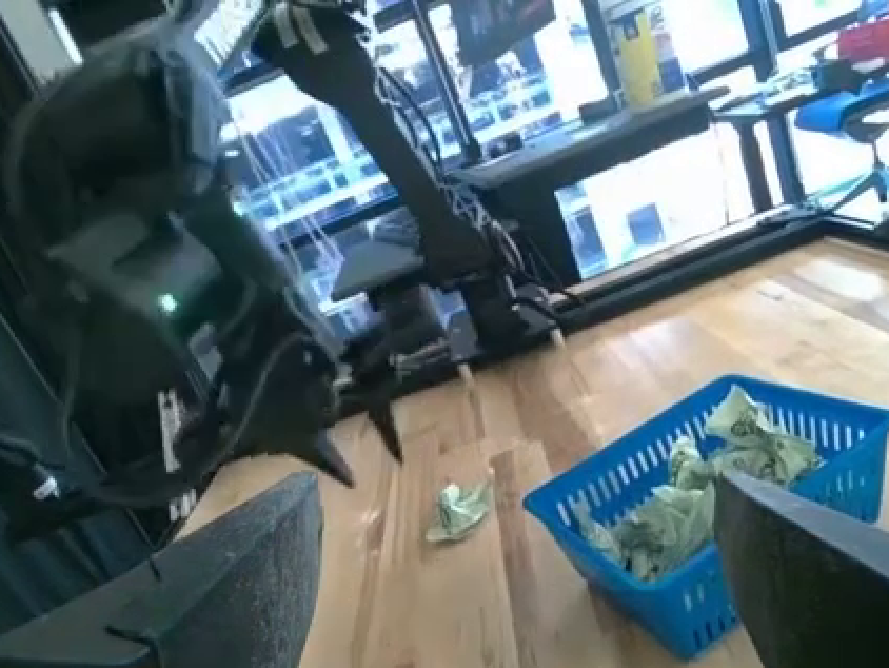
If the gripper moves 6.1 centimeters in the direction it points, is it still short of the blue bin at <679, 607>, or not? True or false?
true
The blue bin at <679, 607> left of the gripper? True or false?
false
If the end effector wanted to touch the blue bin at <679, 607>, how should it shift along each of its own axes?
right 8.0 centimeters / down 13.7 centimeters / forward 14.4 centimeters
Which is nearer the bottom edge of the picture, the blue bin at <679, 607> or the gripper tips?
the blue bin at <679, 607>
